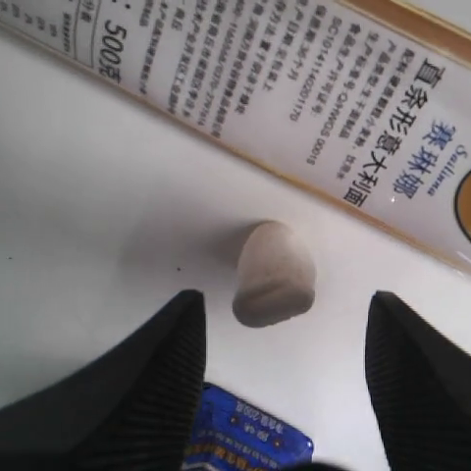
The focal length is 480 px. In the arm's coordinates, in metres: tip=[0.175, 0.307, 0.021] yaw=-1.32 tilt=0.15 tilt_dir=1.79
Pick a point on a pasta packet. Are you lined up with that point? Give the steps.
Pasta packet: at (359, 129)
Where the gripper would land: (299, 287)
Gap right in the image ≈ 0.014 m
Gap up in the image ≈ 0.053 m
Image right, in the arm's axes = (cos(yaw), sin(yaw)) = (cos(-1.32), sin(-1.32)) = (0.248, -0.969)
Image up, in the arm's axes = (-sin(yaw), cos(yaw)) = (0.969, 0.248)
Move = gap right × image right + gap up × image up = 0.014 × (0.248, -0.969) + 0.053 × (0.969, 0.248) = (0.055, 0.000) m
New position = tip + move = (0.175, 0.307) + (0.055, 0.000) = (0.230, 0.307) m
Length of the move = √(0.055² + 0.000²) = 0.055 m
Lined up (within 0.02 m)? 0.055 ≥ 0.02, so no
